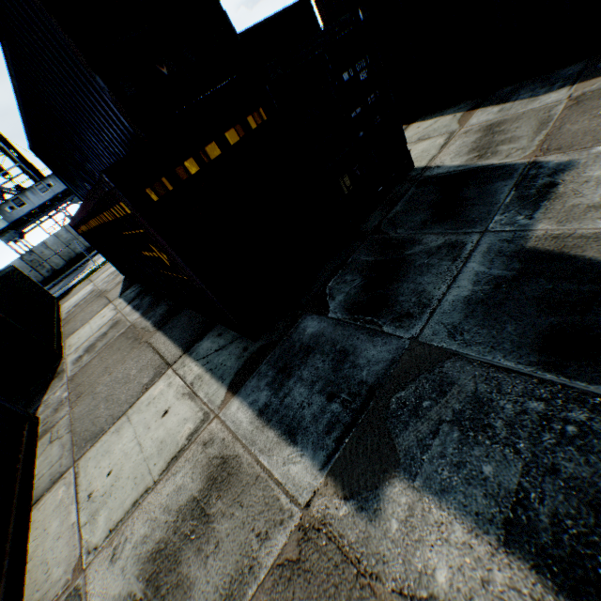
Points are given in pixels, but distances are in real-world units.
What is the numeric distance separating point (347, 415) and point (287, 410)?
0.78m

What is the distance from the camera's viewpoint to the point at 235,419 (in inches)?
152

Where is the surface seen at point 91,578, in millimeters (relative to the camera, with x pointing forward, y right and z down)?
(3227, -2243, 2990)

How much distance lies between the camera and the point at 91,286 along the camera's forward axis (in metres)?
16.9

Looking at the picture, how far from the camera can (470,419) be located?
8.25 feet

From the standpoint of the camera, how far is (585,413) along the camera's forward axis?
2166 mm

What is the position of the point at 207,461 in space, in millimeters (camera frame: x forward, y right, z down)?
(3600, -1119, 1929)

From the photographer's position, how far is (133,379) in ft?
20.0

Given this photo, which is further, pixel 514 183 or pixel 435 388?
pixel 514 183

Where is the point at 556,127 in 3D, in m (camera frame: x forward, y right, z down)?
(5.04, 4.29, -2.90)

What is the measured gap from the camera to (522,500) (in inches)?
79.0

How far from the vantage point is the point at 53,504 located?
446 cm

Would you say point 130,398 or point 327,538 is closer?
point 327,538

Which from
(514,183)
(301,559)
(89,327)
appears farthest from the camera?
(89,327)

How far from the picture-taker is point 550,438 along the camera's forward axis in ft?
7.10

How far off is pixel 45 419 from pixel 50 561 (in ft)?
13.8

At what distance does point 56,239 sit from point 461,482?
39469 mm

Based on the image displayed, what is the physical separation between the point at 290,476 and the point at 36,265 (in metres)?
38.2

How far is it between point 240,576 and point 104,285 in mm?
16162

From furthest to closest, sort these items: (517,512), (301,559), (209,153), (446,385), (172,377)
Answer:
1. (172,377)
2. (209,153)
3. (446,385)
4. (301,559)
5. (517,512)

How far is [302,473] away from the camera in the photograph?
290cm

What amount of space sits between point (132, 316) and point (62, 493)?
5.37 m
